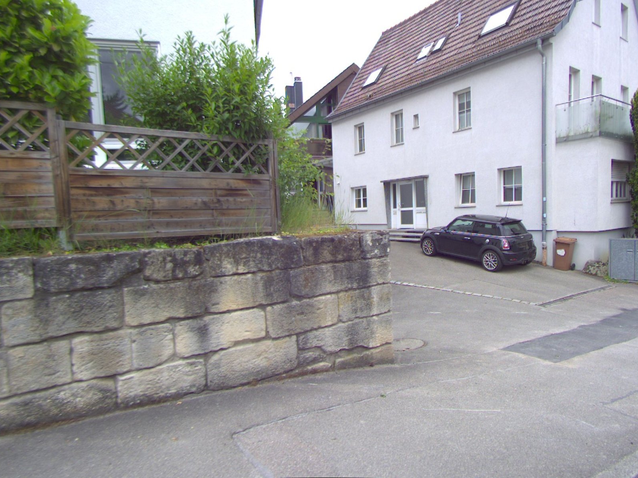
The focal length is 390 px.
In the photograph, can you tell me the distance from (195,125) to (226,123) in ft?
1.00

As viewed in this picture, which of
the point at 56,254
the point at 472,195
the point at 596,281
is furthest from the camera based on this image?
the point at 472,195

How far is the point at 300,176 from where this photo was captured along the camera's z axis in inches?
208

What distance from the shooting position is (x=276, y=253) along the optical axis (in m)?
3.44

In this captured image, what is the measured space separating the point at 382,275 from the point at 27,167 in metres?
3.17

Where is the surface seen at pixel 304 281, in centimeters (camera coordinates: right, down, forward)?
(-14, 37, 357)

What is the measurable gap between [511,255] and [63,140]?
35.6 feet

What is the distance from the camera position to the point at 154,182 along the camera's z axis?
3.38m

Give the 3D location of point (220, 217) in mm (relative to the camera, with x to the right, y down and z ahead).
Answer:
(-916, -192, 3699)

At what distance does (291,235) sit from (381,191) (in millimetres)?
14621

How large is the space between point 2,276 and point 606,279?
12181mm

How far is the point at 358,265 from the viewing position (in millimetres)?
3970

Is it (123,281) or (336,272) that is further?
(336,272)

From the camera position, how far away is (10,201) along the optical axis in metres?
2.93

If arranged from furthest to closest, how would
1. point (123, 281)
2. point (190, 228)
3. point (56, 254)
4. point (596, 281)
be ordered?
point (596, 281) > point (190, 228) > point (123, 281) > point (56, 254)

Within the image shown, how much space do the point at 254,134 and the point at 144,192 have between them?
1138mm

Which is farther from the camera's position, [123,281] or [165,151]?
[165,151]

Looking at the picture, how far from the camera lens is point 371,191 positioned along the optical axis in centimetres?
1827

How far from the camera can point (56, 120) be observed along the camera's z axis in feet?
9.77

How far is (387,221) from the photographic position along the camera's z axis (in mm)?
17652

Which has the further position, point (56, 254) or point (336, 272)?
point (336, 272)

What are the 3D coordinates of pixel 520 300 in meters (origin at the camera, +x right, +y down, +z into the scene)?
(4.15, 1.23, 7.98)

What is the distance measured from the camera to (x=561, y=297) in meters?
8.23
